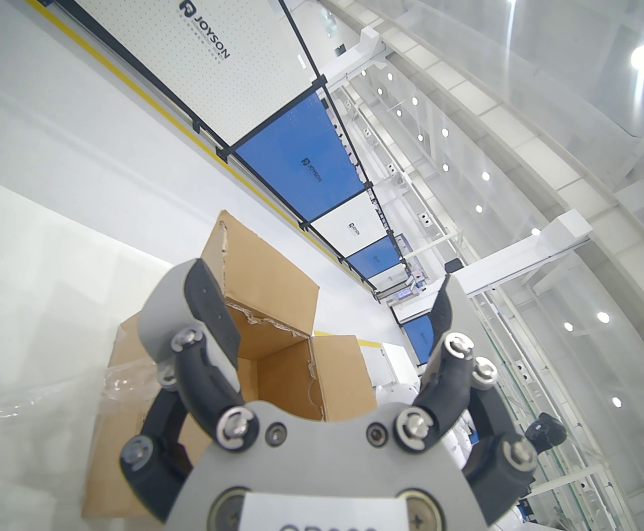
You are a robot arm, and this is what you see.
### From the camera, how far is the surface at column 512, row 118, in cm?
The depth is 682.1 cm.

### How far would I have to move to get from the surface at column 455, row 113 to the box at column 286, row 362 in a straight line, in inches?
Somewhere around 411.1 in.

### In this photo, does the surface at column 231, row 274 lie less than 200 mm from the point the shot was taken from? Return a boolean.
False

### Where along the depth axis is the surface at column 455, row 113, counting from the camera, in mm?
Close to 8134 mm.

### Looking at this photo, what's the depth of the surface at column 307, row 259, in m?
The surface at column 307, row 259 sits about 3.106 m away.

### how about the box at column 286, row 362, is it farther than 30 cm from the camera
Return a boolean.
True

